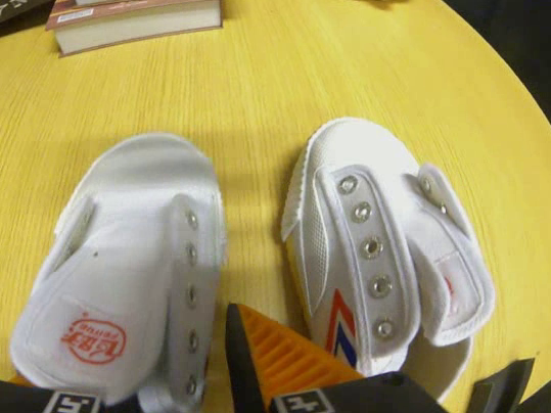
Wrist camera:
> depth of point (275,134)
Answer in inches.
Estimated at 9.0 inches.
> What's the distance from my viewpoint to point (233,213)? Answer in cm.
Depth: 20.0 centimeters.
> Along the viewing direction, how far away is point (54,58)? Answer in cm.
I'd estimate 24.4 centimeters.
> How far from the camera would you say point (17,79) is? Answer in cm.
Looks like 23.0 centimeters.
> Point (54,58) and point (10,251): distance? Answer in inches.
About 8.8 inches.
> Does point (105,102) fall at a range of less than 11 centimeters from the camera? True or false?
False.
